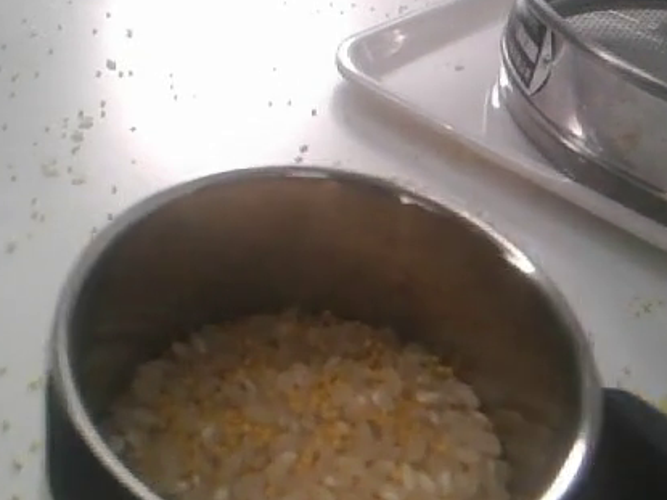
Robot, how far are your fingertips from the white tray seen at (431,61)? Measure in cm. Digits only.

25.9

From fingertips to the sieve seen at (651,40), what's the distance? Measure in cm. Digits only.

33.8

